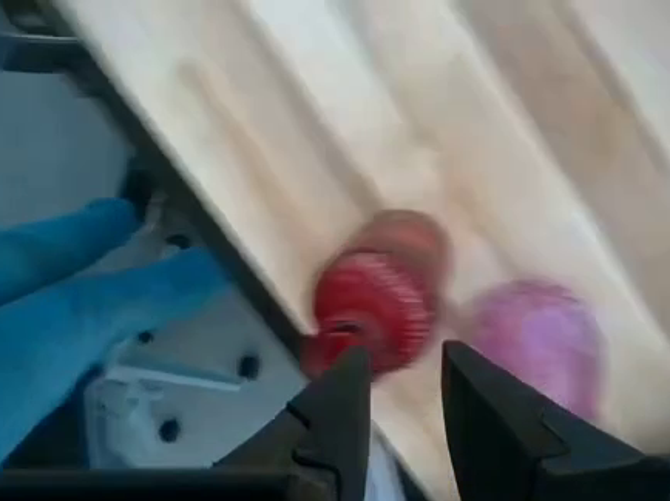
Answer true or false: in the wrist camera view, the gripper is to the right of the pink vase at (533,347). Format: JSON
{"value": "false"}
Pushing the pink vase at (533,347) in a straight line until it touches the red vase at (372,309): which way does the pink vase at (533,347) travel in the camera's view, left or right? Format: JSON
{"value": "left"}
